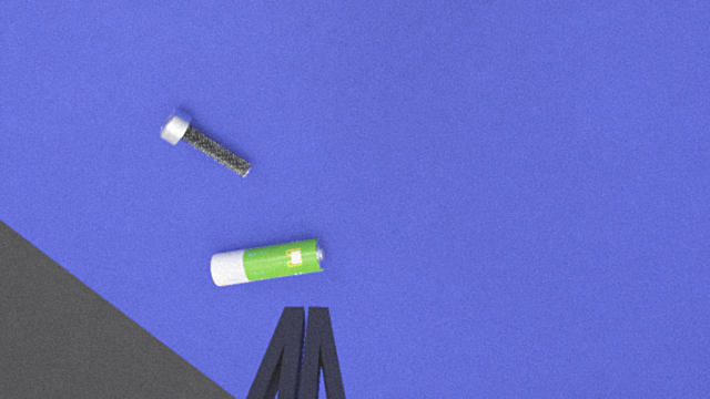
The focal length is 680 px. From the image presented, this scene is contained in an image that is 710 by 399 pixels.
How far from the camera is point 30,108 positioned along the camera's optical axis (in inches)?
14.92

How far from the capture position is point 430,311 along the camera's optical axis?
1.562ft

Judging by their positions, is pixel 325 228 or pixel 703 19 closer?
pixel 703 19

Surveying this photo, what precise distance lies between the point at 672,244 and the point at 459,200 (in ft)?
0.47

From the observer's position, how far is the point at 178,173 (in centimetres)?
40.5

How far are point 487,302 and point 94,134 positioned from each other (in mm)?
276

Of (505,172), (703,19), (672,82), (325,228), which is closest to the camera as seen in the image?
(703,19)

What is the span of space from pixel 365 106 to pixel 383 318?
0.576 feet

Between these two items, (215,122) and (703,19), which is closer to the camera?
(703,19)

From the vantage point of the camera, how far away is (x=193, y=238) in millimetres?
438

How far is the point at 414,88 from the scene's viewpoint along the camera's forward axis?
36.4cm

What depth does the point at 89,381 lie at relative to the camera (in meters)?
1.72

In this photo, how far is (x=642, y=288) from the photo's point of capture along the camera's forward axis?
45.5cm

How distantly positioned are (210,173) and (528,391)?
12.07 inches

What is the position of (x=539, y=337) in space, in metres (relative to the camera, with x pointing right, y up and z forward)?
(0.134, -0.100, 0.490)

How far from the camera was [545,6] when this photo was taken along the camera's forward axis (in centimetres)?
33.3

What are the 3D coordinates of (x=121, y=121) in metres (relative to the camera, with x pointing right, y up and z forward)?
(-0.132, 0.044, 0.383)

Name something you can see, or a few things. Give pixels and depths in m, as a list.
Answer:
- bolt (201, 142): 0.374 m
- battery (267, 262): 0.424 m
